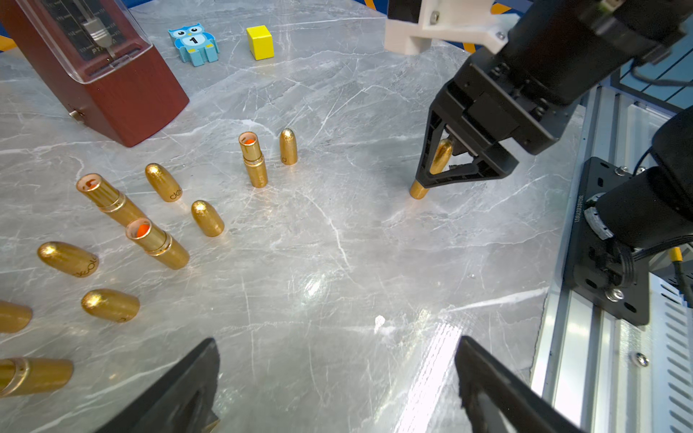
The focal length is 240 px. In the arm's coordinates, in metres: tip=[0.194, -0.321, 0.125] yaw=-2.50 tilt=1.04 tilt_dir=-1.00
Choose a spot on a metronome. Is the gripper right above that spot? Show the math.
Metronome: pixel (93, 68)
Where the gripper would land: (323, 362)
Error right in the picture: about -0.221 m
Error up in the picture: about 0.216 m
Picture right, in the arm's axes = (cos(yaw), sin(yaw)) = (cos(-2.50), sin(-2.50)) = (-0.801, -0.598)
Picture up, in the arm's axes = (-sin(yaw), cos(yaw)) = (0.598, -0.801)
Move = error right * picture right + error up * picture up = -0.221 * (-0.801, -0.598) + 0.216 * (0.598, -0.801) = (0.306, -0.041) m
Target = tip + move = (0.194, -0.321) + (0.306, -0.041) = (0.500, -0.362) m
Length of the move = sqrt(0.306^2 + (-0.041)^2) = 0.309 m
Lined up (within 0.02 m)? 0.309 >= 0.02, so no
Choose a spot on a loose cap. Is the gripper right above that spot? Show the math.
Loose cap: pixel (288, 147)
Where the gripper would land: (323, 362)
Error right in the picture: about -0.044 m
Error up in the picture: about 0.187 m
Picture right, in the arm's axes = (cos(yaw), sin(yaw)) = (cos(-2.50), sin(-2.50)) = (-0.801, -0.598)
Picture up, in the arm's axes = (-sin(yaw), cos(yaw)) = (0.598, -0.801)
Move = error right * picture right + error up * picture up = -0.044 * (-0.801, -0.598) + 0.187 * (0.598, -0.801) = (0.147, -0.123) m
Target = tip + move = (0.194, -0.321) + (0.147, -0.123) = (0.341, -0.444) m
Length of the move = sqrt(0.147^2 + (-0.123)^2) = 0.192 m
Lined up (within 0.02 m)? 0.192 >= 0.02, so no
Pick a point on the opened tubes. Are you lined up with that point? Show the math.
Opened tubes: pixel (253, 160)
Where the gripper would land: (323, 362)
Error right in the picture: about -0.072 m
Error up in the picture: about 0.152 m
Picture right, in the arm's axes = (cos(yaw), sin(yaw)) = (cos(-2.50), sin(-2.50)) = (-0.801, -0.598)
Picture up, in the arm's axes = (-sin(yaw), cos(yaw)) = (0.598, -0.801)
Move = error right * picture right + error up * picture up = -0.072 * (-0.801, -0.598) + 0.152 * (0.598, -0.801) = (0.149, -0.079) m
Target = tip + move = (0.194, -0.321) + (0.149, -0.079) = (0.343, -0.400) m
Length of the move = sqrt(0.149^2 + (-0.079)^2) = 0.169 m
Lined up (within 0.02 m)? 0.169 >= 0.02, so no
